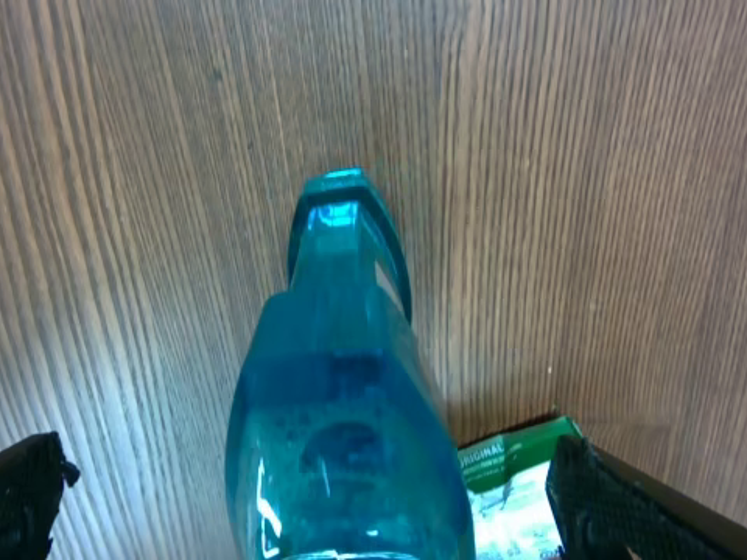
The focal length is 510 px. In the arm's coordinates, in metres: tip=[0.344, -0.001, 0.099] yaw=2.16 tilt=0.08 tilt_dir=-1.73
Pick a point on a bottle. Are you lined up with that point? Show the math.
Bottle: pixel (344, 484)
Spot straight below the gripper: (323, 256)
Gap right in the image ~ 0.007 m
Gap up in the image ~ 0.018 m, after correcting for the viewing angle (in raw pixels, the point is below the landing spot)
Image right, in the arm's axes = (cos(yaw), sin(yaw)) = (cos(2.16), sin(2.16)) = (-0.556, 0.831)
Image up, in the arm's axes = (-sin(yaw), cos(yaw)) = (-0.831, -0.556)
Move = gap right * image right + gap up * image up = 0.007 * (-0.556, 0.831) + 0.018 * (-0.831, -0.556) = (-0.019, -0.004) m
Target = tip + move = (0.344, -0.001) + (-0.019, -0.004) = (0.325, -0.005) m
Distance to move = sqrt((-0.019)**2 + (-0.004)**2) = 0.019 m
Lined up (within 0.02 m)? 0.019 < 0.02, so yes
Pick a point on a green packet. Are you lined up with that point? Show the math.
Green packet: pixel (503, 461)
Spot straight below the gripper: (323, 256)
Gap right in the image ~ 0.078 m
Gap up in the image ~ -0.080 m
Image right, in the arm's axes = (cos(yaw), sin(yaw)) = (cos(2.16), sin(2.16)) = (-0.556, 0.831)
Image up, in the arm's axes = (-sin(yaw), cos(yaw)) = (-0.831, -0.556)
Move = gap right * image right + gap up * image up = 0.078 * (-0.556, 0.831) + (-0.080) * (-0.831, -0.556) = (0.023, 0.109) m
Target = tip + move = (0.344, -0.001) + (0.023, 0.109) = (0.367, 0.108) m
Distance to move = sqrt(0.023**2 + 0.109**2) = 0.111 m
Lined up (within 0.02 m)? 0.111 >= 0.02, so no
